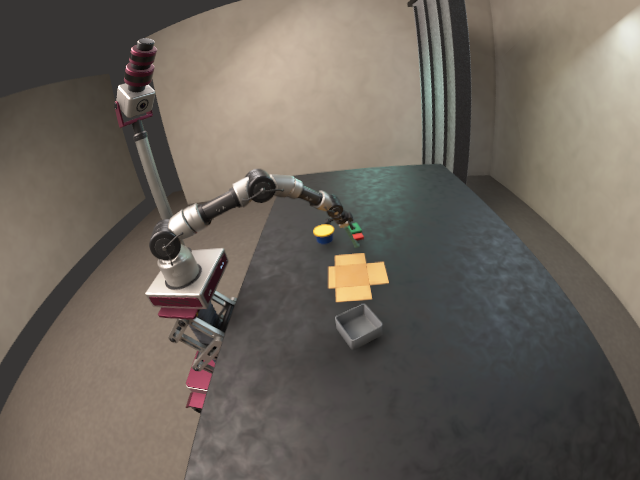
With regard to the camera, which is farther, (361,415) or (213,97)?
(213,97)

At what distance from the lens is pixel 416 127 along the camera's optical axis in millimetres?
3587

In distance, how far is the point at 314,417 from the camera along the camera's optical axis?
638 millimetres

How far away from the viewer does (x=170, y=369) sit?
1636 millimetres

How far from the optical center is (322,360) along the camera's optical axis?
0.802 metres

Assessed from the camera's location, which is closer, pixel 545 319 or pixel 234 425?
pixel 234 425

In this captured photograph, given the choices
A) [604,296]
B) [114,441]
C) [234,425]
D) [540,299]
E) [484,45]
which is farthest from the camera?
[484,45]

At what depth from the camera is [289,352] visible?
2.764ft

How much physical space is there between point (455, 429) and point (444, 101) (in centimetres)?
250.1

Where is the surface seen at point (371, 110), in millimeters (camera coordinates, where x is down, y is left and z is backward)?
(-1867, -743, -3494)

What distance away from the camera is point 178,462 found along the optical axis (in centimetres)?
103.8

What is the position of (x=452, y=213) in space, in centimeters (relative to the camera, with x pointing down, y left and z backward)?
(-15.8, -79.1, -145.6)

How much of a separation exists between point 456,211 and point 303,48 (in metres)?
3.096

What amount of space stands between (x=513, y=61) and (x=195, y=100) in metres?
4.719

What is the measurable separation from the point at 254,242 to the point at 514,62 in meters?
4.289

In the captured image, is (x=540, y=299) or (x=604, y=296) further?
(x=604, y=296)

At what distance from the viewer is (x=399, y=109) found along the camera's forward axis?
3456mm

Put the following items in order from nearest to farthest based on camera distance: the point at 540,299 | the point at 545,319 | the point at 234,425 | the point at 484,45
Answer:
the point at 234,425 → the point at 545,319 → the point at 540,299 → the point at 484,45

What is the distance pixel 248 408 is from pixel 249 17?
4.234 meters

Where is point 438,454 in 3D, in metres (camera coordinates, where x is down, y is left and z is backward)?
(0.553, -0.305, -0.483)

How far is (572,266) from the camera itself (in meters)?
1.856

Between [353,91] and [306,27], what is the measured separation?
1.160m

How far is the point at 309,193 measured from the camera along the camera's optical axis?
1020 mm
